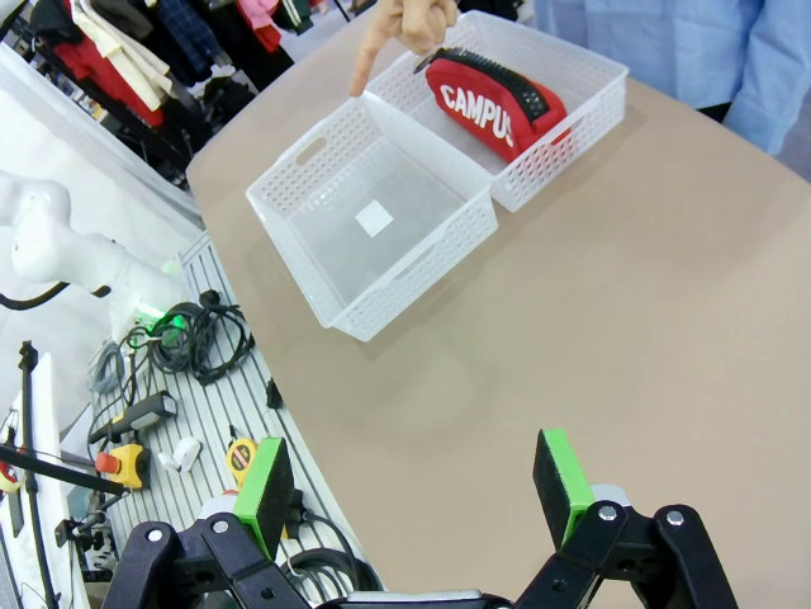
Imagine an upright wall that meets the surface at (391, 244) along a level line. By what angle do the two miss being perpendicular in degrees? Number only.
1
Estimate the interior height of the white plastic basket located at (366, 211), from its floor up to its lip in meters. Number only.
0.073
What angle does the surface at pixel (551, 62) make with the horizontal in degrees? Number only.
78
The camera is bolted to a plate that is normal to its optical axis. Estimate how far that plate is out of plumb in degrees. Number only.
53
